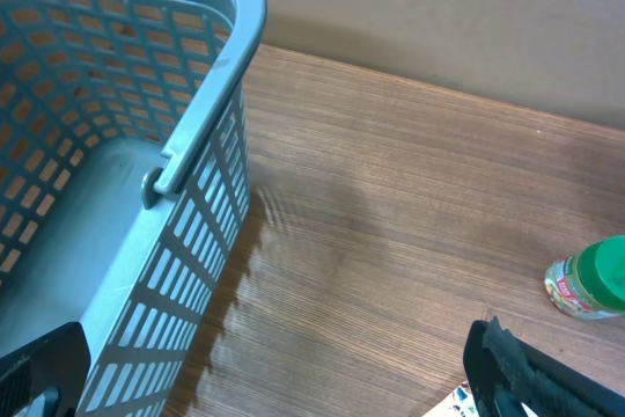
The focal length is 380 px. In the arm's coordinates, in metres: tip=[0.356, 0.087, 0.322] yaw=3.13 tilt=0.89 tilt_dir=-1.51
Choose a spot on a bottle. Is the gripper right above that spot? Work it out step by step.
Bottle: at (595, 279)
Where the gripper would land: (306, 371)
Gap right in the image: about 0.263 m
Gap up in the image: about 0.074 m
Image right, in the arm's axes = (cos(yaw), sin(yaw)) = (cos(3.13), sin(3.13)) = (-1.000, 0.012)
Image up, in the arm's axes = (-sin(yaw), cos(yaw)) = (-0.012, -1.000)
Move = gap right * image right + gap up * image up = 0.263 * (-1.000, 0.012) + 0.074 * (-0.012, -1.000) = (-0.264, -0.071) m
Target = tip + move = (0.356, 0.087) + (-0.264, -0.071) = (0.092, 0.016) m
Distance to move = sqrt((-0.264)^2 + (-0.071)^2) = 0.273 m
Lined up (within 0.02 m)? 0.273 >= 0.02, so no
